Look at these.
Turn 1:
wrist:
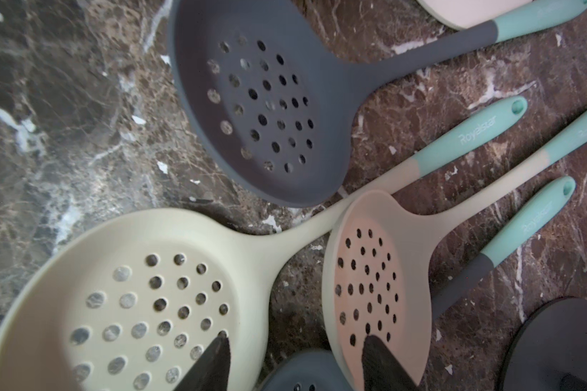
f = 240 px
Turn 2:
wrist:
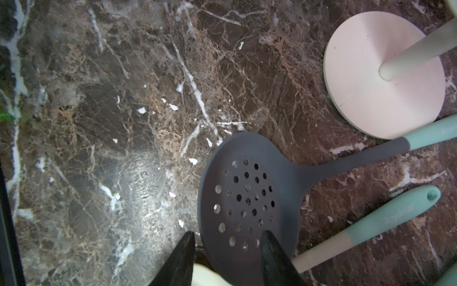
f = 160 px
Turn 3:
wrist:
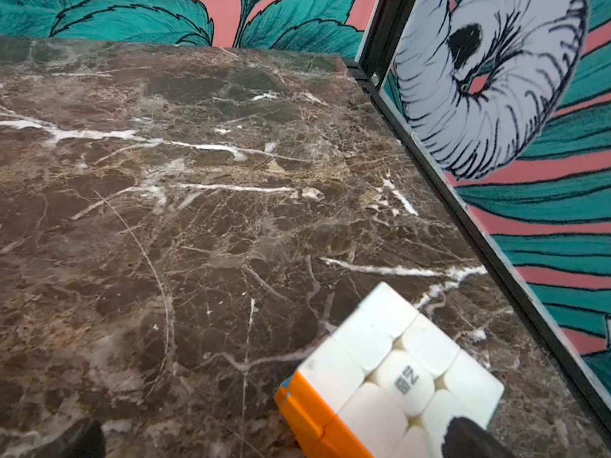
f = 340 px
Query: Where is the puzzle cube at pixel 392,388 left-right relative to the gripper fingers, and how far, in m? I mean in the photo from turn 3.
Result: right 0.041 metres
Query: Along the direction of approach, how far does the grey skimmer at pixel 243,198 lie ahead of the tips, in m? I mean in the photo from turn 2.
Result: around 0.028 metres
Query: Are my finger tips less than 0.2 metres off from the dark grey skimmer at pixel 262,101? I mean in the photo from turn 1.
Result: yep
